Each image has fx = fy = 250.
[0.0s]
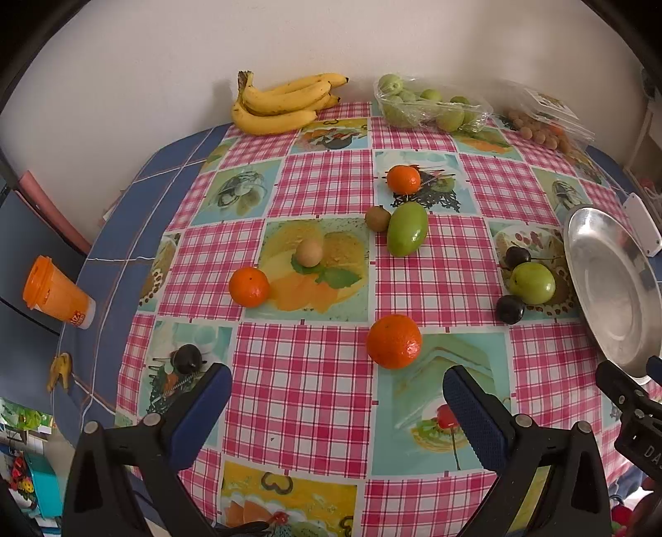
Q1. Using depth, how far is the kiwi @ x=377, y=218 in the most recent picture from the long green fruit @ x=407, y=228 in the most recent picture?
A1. 35mm

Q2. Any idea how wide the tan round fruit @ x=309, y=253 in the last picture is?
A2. 26mm

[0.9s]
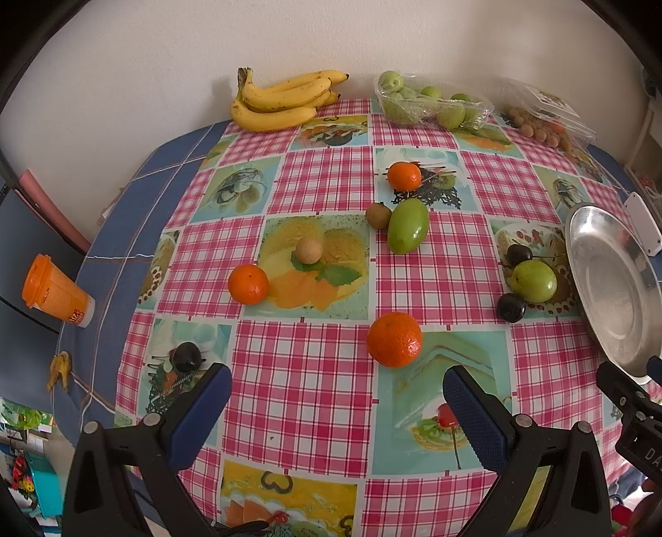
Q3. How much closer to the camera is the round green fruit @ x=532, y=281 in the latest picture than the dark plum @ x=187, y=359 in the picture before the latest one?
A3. 30mm

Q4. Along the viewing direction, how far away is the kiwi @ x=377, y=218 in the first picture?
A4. 231mm

